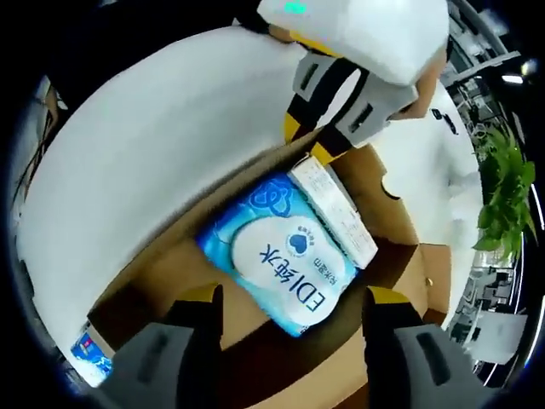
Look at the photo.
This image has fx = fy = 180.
The spot at pixel [312, 186] lies at roughly 151mm from the camera.
Relative to the camera, the spot at pixel [380, 233] sits at a depth of 198mm.
distance from the spot at pixel [247, 313] to the spot at pixel [244, 86] is roughly 298mm
The 3D distance between the spot at pixel [380, 233] and the spot at pixel [312, 186] comes to 115mm.
Going straight from the spot at pixel [209, 241] to the spot at pixel [223, 122] covers 149mm.
From the viewpoint of this photo, the spot at pixel [209, 241] is 130mm away.
